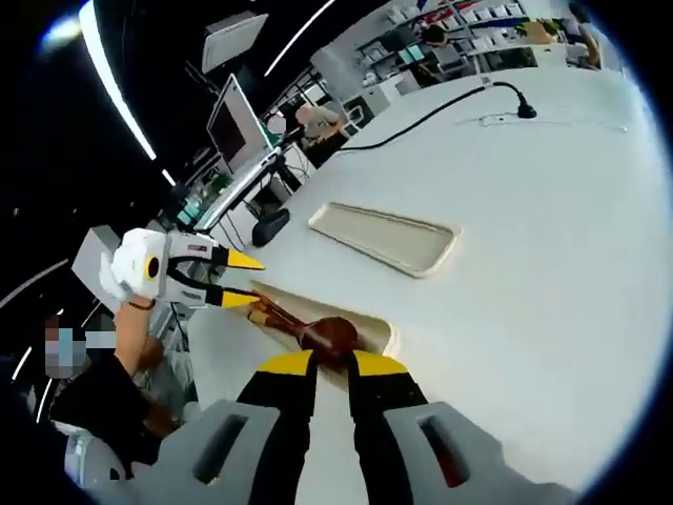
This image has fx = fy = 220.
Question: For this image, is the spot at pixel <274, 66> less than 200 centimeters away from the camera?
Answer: no

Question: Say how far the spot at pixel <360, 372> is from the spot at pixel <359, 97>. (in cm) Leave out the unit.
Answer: 326.5

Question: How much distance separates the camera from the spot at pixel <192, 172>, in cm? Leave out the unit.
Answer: 379.2

